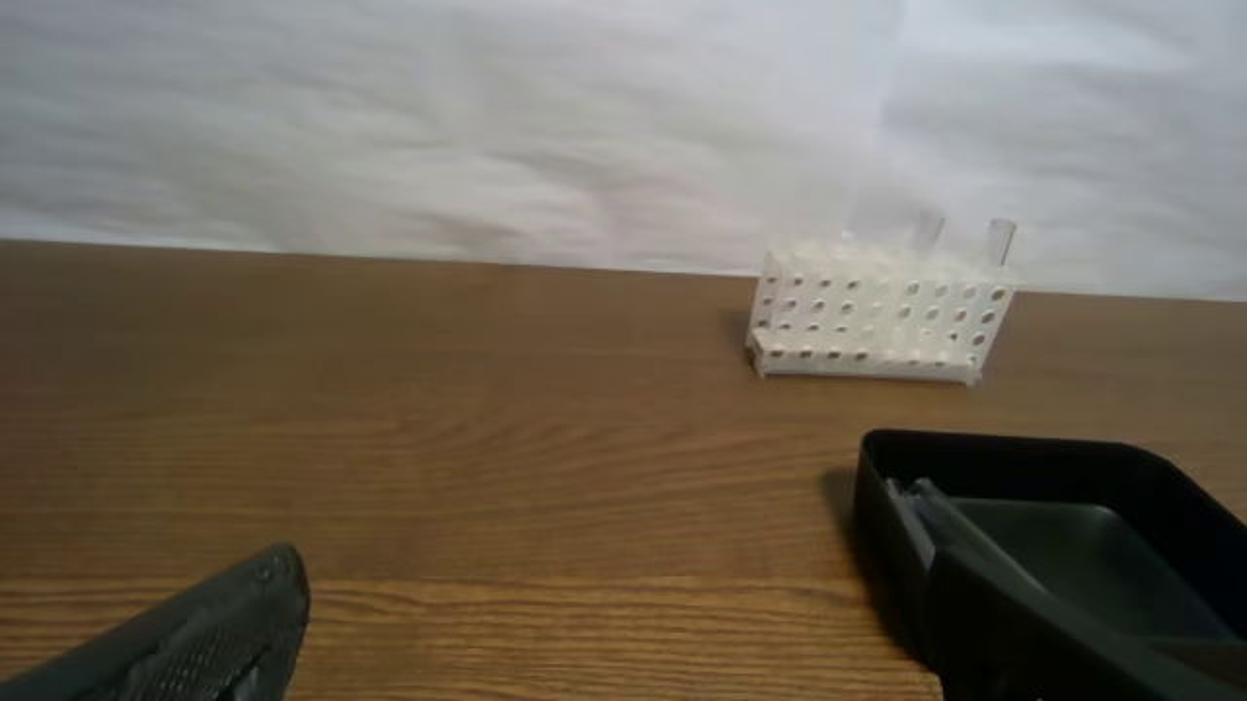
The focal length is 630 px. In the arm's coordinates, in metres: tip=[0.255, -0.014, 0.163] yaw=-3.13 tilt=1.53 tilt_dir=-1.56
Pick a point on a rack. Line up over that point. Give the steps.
Rack: pixel (881, 310)
Going straight down, the gripper lands: below the picture
Error right in the picture ≈ 0.187 m
Error up in the picture ≈ 0.368 m
Picture right, in the arm's axes = (cos(yaw), sin(yaw)) = (cos(-3.13), sin(-3.13)) = (-1.000, -0.012)
Picture up, in the arm's axes = (-sin(yaw), cos(yaw)) = (0.012, -1.000)
Move = error right × picture right + error up × picture up = 0.187 × (-1.000, -0.012) + 0.368 × (0.012, -1.000) = (-0.183, -0.370) m
New position = tip + move = (0.255, -0.014) + (-0.183, -0.370) = (0.072, -0.384) m
Distance to move = √((-0.183)² + (-0.370)²) = 0.413 m
Lined up before the move (within 0.02 m)? 0.413 ≥ 0.02, so no
